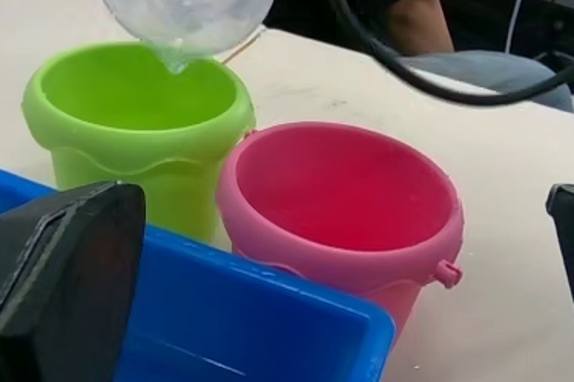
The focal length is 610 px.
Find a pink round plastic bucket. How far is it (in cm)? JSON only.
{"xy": [336, 204], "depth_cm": 32.6}
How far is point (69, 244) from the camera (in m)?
0.068
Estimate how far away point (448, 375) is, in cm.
30.7
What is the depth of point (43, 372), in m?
0.060
